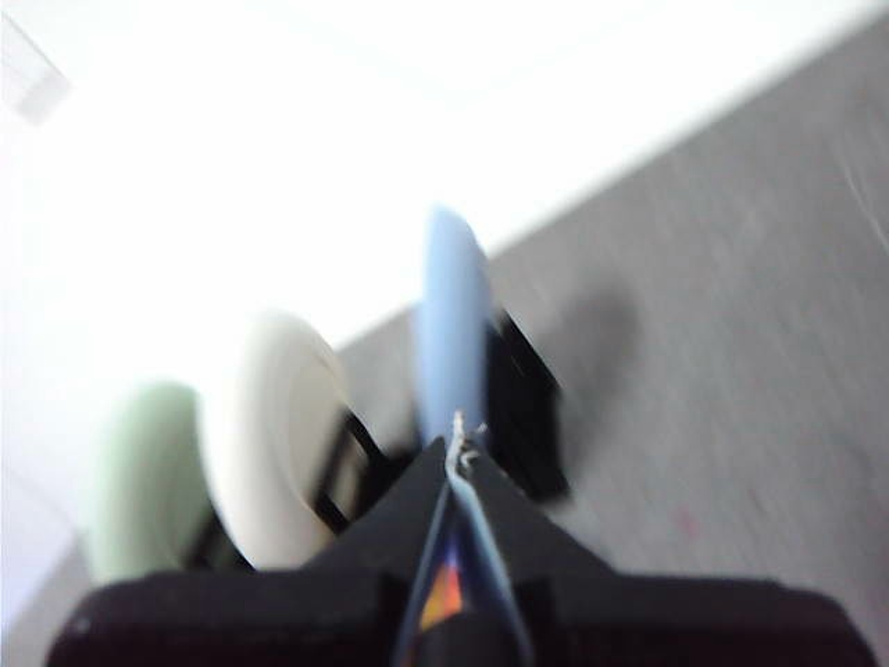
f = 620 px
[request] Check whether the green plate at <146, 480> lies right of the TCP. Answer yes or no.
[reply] No
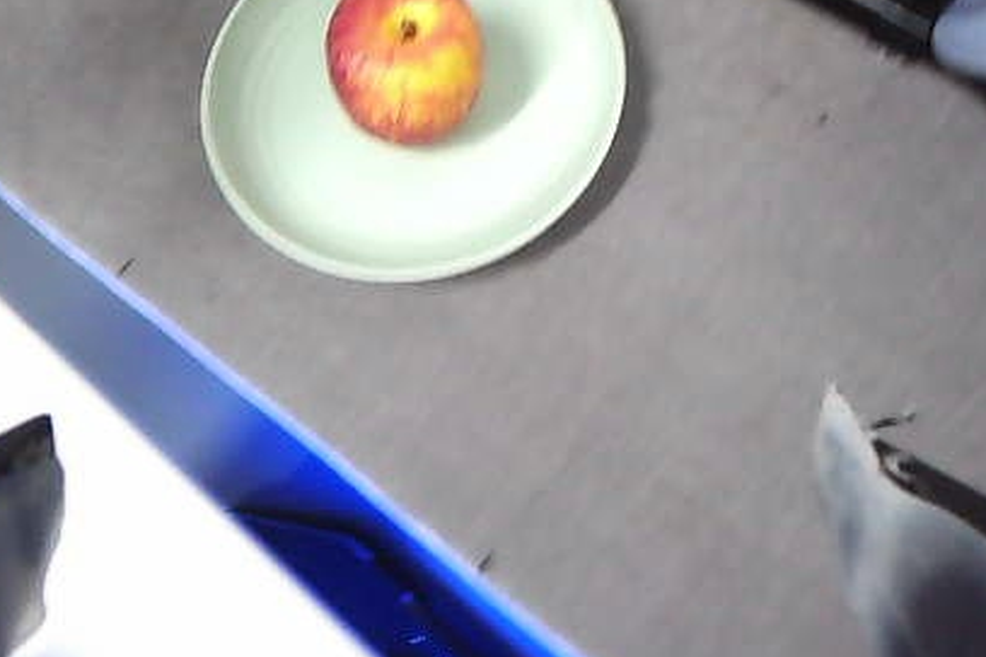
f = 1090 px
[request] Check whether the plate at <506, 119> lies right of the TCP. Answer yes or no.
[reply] Yes
